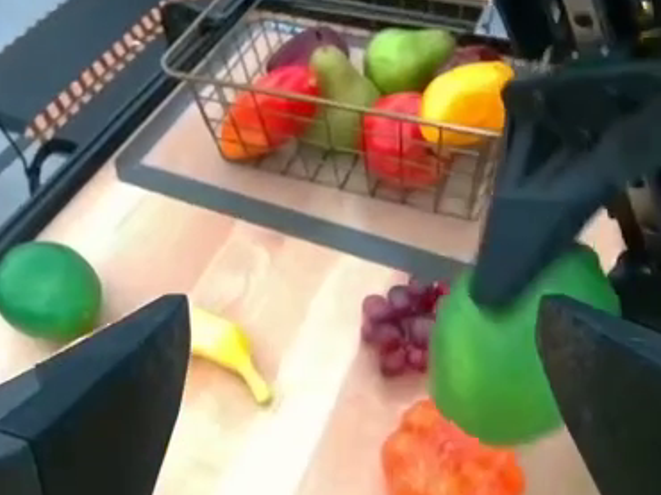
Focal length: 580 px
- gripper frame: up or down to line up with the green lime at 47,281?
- Down.
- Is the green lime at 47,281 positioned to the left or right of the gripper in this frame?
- Left.
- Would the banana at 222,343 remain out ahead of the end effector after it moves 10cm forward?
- Yes.
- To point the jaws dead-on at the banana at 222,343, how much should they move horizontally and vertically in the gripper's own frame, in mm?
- Left: 72mm / down: 159mm.
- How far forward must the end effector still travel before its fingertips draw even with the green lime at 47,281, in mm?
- 266mm.
